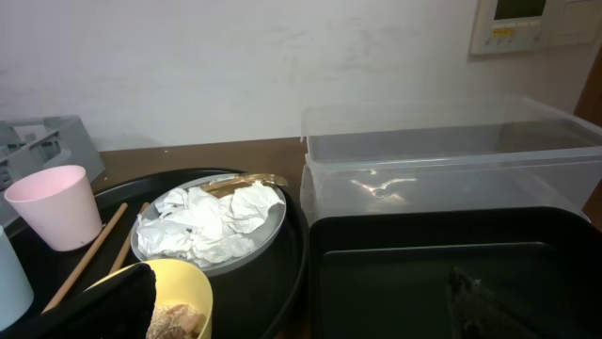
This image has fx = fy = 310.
Input: Would the hand remain short of the tub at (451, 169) following a 49 cm forward move along its axis? True or false?
Output: false
Input: whats the distance gripper tips -> the rectangular black tray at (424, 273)
Use centimeters. Leave out the unit.
Output: 25.0
Input: How far laterally do the gripper fingers have to travel to be aligned with the tub? Use centimeters. Leave out the unit. Count right as positive.
Output: 14.8
Input: does the tool need to go right to center on the pink cup
True or false?
Output: false
